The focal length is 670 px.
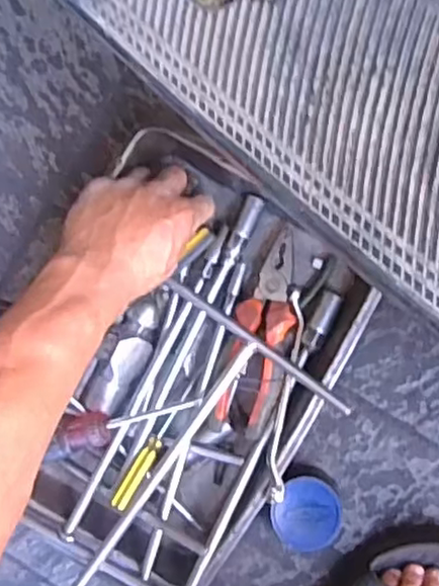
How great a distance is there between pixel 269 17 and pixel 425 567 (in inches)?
17.74

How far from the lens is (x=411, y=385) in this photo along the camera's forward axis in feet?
1.901

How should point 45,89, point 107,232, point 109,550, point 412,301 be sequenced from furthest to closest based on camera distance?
point 45,89 > point 109,550 > point 107,232 > point 412,301

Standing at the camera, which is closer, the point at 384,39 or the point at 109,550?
the point at 384,39

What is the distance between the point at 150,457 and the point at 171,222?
20.1 centimetres

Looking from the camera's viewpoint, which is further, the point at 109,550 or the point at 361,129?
the point at 109,550

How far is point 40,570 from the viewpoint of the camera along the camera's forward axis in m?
0.615

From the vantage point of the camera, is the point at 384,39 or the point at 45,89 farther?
the point at 45,89

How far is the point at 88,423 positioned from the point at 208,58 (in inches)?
12.80

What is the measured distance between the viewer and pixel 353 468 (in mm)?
580

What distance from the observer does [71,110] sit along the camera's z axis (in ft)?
2.060

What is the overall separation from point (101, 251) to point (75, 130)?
198 mm

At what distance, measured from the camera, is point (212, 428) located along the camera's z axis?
556 millimetres

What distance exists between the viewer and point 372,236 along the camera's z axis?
31.8cm

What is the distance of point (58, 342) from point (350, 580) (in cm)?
33.2

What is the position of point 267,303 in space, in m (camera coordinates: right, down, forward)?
(0.042, 0.010, 0.567)

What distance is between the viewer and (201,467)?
0.594 metres

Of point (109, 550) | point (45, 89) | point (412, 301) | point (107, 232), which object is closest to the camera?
point (412, 301)

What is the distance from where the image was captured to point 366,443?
1.896 feet

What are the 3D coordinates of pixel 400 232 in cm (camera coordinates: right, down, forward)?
(8.6, -2.8, 31.5)

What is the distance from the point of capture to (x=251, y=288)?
22.66 inches

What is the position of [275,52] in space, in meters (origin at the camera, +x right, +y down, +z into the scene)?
(0.029, -0.119, 0.343)

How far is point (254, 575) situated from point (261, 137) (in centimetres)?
41.6
